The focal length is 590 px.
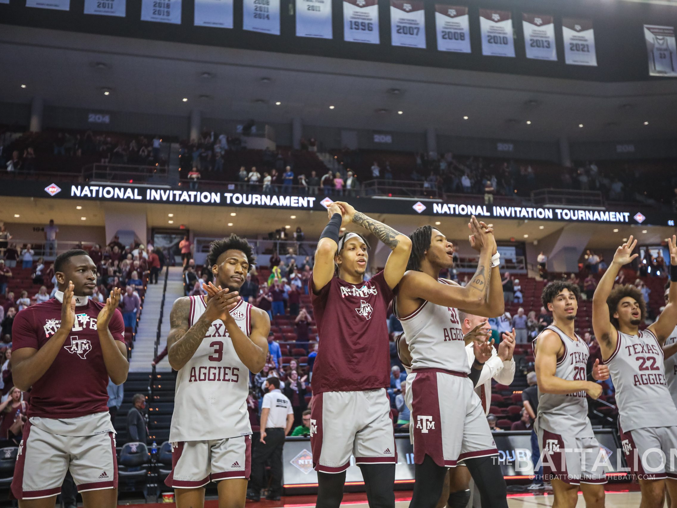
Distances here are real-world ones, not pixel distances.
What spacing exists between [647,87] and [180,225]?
72.6 feet

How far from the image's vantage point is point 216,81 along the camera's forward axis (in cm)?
2589

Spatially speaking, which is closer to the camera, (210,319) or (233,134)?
(210,319)

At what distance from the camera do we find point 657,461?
4.71 metres

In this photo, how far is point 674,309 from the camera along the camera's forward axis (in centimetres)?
546

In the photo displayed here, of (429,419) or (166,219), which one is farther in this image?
(166,219)

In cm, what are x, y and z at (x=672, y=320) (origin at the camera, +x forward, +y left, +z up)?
(547, -308, -61)

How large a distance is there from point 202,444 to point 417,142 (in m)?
29.5

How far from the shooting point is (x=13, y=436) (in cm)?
892

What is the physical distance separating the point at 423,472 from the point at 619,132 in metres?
32.7

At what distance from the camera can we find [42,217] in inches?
985

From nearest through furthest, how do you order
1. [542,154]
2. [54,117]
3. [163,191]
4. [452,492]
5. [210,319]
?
[210,319] < [452,492] < [163,191] < [54,117] < [542,154]

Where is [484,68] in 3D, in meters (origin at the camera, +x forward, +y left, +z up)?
(25.74, -6.31, 8.03)

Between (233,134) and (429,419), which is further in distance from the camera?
(233,134)

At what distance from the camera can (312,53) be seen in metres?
24.4

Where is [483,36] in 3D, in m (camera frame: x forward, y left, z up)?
(26.02, -6.35, 9.54)

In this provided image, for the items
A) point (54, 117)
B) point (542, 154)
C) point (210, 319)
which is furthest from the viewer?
point (542, 154)

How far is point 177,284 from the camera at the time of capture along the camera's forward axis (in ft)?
62.8

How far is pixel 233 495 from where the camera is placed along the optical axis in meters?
3.61

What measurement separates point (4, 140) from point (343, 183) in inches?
593

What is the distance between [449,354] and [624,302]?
238 cm

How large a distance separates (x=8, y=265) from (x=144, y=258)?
207 inches

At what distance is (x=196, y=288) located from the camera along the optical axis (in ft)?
48.5
